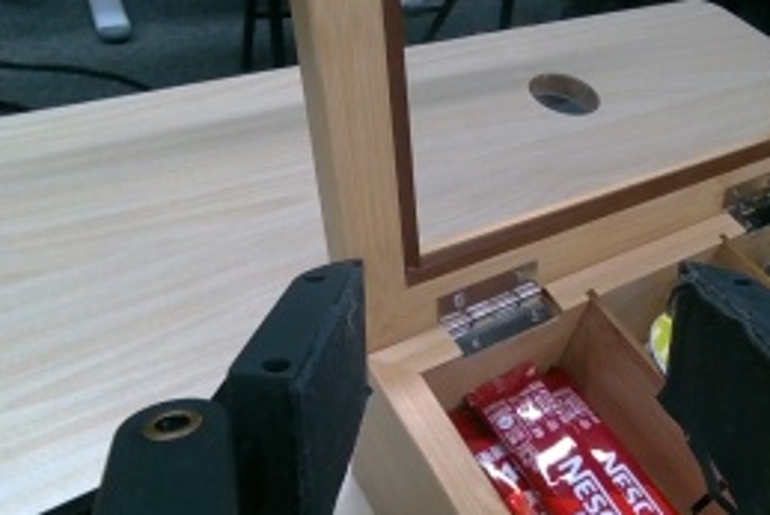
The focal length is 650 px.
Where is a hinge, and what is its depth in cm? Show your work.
Location: (495, 308)
Opposite edges: (482, 280), (506, 338)
Span in pixels = √((506 − 482)² + (338 − 280)²) = 63 px
True span ≈ 2.0 cm
Depth = focal length × true span ÷ span in pixels = 650 × 2.0 ÷ 63 = 20.6 cm
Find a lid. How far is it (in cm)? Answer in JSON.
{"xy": [700, 102], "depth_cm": 24.2}
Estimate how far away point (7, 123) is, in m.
0.33
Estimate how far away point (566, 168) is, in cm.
21.5
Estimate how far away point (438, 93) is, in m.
0.18
